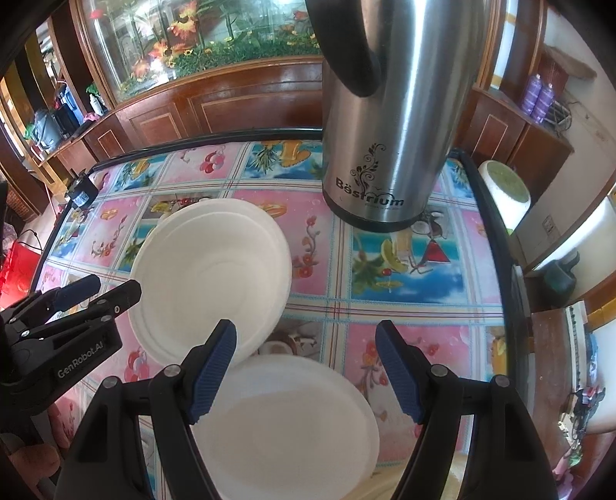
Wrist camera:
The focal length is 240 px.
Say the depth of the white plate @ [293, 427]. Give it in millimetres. 156 mm
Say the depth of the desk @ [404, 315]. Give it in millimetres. 195 mm
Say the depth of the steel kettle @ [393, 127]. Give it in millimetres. 138 mm
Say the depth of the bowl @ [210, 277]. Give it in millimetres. 223 mm
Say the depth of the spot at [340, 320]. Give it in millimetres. 198 mm
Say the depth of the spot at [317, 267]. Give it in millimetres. 223 mm
